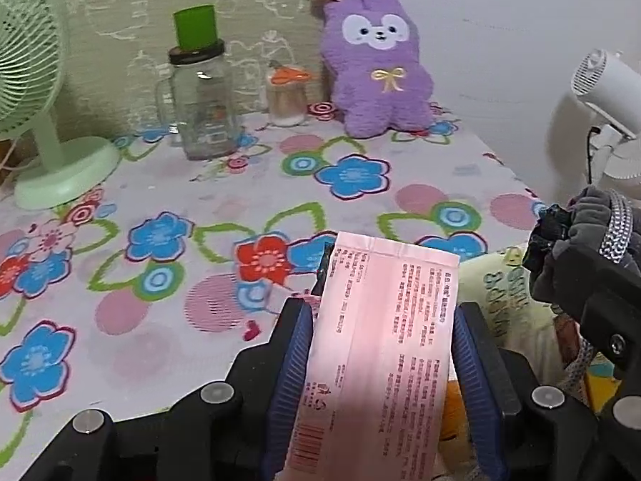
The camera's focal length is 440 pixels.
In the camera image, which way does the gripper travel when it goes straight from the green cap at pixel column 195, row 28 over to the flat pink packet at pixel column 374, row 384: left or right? right
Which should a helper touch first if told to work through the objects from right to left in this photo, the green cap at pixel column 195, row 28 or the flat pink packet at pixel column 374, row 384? the flat pink packet
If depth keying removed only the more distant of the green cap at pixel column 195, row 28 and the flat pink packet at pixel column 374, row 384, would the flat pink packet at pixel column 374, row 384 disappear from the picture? no
